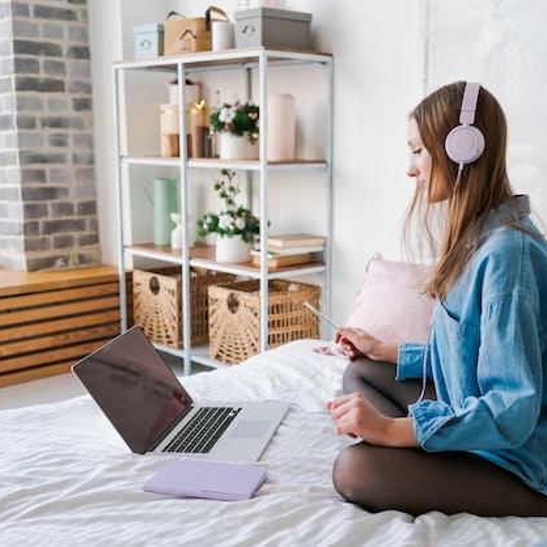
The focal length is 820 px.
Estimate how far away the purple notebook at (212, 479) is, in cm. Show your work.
Edges: (152, 476), (262, 485)
Physical size ≈ 22.1 cm
Size in pixels = √((262 - 152)² + (485 - 476)²) = 110 px
Distance from the camera = focal length × physical size / size in pixels = 820 × 22.1 / 110 = 164.7 cm
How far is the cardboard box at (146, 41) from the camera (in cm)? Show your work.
Edges: (147, 23), (147, 58)
Physical size ≈ 16.4 cm
Size in pixels = 58 - 23 = 35 px
Distance from the camera = focal length × physical size / size in pixels = 820 × 16.4 / 35 = 384.2 cm
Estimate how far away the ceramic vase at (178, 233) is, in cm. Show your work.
Edges: (178, 212), (178, 249)
Physical size ≈ 18.2 cm
Size in pixels = 249 - 212 = 37 px
Distance from the camera = focal length × physical size / size in pixels = 820 × 18.2 / 37 = 403.4 cm
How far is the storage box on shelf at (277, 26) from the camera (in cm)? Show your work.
Edges: (234, 26), (310, 30)
Physical size ≈ 31.3 cm
Size in pixels = √((310 - 234)² + (30 - 26)²) = 76 px
Distance from the camera = focal length × physical size / size in pixels = 820 × 31.3 / 76 = 337.7 cm
